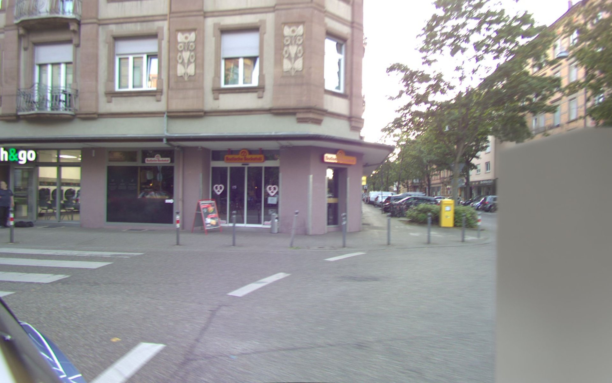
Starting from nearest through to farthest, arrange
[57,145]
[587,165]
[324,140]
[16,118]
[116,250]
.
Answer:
[116,250]
[324,140]
[57,145]
[16,118]
[587,165]

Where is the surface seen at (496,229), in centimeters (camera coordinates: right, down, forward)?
(957, 183, 1556)

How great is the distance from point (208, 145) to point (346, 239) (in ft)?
18.7

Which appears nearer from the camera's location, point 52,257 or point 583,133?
point 52,257

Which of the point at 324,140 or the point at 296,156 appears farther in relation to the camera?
the point at 296,156

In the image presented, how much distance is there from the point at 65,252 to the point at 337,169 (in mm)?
8604

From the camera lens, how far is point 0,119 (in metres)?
12.7

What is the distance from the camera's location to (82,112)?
12.1m

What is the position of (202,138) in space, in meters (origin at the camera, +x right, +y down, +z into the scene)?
(-3.18, -1.61, 10.29)

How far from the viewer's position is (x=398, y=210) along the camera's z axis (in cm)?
2428

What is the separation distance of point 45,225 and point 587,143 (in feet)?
126

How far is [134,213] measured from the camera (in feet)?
38.7

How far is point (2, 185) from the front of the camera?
1177 centimetres

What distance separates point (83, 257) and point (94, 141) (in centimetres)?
547

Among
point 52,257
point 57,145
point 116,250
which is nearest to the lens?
point 52,257

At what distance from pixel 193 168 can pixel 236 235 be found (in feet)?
9.87

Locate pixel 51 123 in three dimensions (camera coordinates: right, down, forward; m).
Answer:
(-9.79, -2.57, 12.49)

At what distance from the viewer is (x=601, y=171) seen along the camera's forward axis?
1040 inches

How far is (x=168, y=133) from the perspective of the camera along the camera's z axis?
1167 cm

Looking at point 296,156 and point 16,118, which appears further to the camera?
point 16,118

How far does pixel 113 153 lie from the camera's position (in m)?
12.4

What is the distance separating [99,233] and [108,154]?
292cm

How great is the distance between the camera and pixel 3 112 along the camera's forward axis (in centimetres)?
1262
